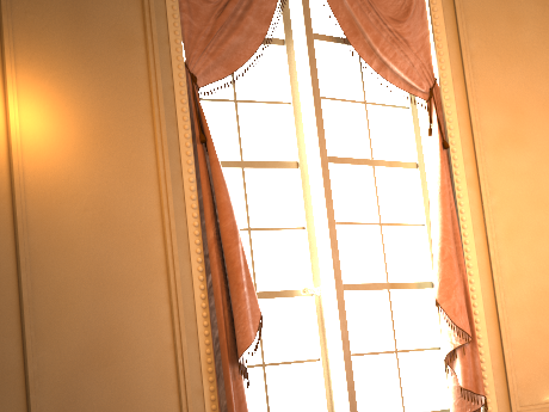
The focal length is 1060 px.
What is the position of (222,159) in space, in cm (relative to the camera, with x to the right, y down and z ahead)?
(-23, -21, 503)

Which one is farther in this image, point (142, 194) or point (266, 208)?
point (266, 208)

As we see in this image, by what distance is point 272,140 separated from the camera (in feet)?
16.9

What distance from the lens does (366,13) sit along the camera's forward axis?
526 centimetres

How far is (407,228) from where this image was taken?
17.3 ft

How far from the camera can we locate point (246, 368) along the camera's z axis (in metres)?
4.51

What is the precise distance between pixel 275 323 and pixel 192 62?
1224 millimetres

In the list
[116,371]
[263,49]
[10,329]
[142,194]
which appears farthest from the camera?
[263,49]

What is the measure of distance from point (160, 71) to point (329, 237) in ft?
3.51

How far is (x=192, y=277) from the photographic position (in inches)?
179

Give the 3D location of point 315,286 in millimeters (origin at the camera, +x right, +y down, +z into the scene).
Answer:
(193, 378, 5029)

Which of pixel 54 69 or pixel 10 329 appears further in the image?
pixel 54 69

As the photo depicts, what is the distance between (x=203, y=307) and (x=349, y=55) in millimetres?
1579

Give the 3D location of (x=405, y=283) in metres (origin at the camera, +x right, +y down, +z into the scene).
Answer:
(0.64, 0.38, 5.18)

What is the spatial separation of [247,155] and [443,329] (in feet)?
4.05

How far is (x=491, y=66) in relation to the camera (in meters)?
5.33

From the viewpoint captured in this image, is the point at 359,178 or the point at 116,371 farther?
the point at 359,178

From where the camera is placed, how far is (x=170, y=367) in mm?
4385

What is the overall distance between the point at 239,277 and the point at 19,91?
1110mm

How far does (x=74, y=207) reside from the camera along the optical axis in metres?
4.29

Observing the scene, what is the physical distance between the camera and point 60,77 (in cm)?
439

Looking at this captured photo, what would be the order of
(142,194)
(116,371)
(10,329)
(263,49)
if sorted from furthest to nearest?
(263,49) → (142,194) → (116,371) → (10,329)

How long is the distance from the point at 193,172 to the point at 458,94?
1.46m
